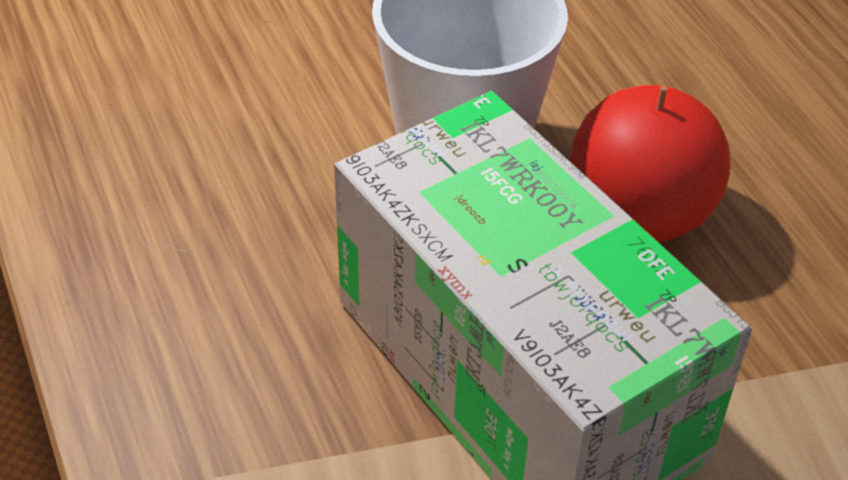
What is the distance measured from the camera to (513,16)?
546mm

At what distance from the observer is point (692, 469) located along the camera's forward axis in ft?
1.510

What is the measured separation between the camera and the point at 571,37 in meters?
0.623

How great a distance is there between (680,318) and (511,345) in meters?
0.053

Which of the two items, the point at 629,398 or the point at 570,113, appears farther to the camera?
the point at 570,113

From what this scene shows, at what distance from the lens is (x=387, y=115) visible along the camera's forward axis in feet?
1.919

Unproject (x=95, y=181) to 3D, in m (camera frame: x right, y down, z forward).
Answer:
(-0.134, -0.024, 0.555)

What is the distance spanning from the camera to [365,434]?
1.554 feet

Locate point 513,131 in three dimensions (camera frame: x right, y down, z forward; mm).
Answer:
(31, -37, 469)

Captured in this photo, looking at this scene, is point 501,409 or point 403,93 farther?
point 403,93

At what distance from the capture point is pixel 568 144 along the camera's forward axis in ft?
1.885

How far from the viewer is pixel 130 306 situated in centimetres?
51.1

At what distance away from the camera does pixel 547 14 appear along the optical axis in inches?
20.78

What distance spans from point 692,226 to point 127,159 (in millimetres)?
232

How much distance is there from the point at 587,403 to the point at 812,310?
0.160m

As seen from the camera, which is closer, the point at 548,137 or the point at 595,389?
the point at 595,389

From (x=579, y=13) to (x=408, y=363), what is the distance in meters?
0.230
